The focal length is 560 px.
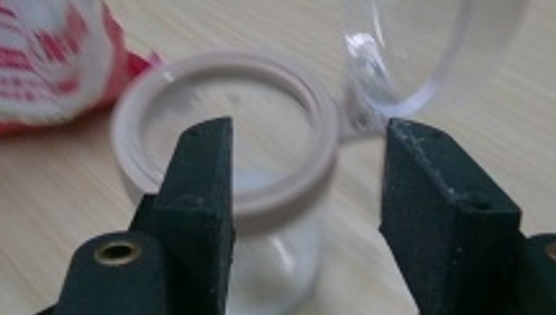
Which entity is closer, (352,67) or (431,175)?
(431,175)

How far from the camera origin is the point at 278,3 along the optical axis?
0.40 meters

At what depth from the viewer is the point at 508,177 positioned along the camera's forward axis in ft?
0.98

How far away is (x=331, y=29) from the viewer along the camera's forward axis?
1.243 feet

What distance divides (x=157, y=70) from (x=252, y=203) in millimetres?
73

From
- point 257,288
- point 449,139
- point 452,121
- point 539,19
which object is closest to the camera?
point 449,139

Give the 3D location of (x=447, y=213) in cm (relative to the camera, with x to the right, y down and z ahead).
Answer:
(2.3, 0.8, 7.6)

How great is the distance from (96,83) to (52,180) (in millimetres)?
61

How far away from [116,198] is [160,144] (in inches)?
3.78

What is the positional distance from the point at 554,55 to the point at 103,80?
28.5 cm

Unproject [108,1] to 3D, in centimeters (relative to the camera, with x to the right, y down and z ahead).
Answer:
(-12.3, -11.4, 39.5)

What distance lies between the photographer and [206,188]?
0.256 feet

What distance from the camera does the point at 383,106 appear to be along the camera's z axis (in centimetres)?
18.5

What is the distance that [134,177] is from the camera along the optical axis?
0.581ft

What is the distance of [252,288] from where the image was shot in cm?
25.1

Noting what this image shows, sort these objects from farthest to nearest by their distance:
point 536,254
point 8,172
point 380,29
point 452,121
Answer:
point 452,121 → point 8,172 → point 380,29 → point 536,254

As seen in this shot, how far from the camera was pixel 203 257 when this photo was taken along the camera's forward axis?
0.07 m

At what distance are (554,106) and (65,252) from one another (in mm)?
285

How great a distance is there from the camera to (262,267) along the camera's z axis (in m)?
0.26

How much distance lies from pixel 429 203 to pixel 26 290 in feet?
0.73

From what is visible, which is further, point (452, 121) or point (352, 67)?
point (452, 121)

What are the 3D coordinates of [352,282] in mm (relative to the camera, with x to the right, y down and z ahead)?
(34, 57, 258)

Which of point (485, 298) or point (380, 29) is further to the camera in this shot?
point (380, 29)
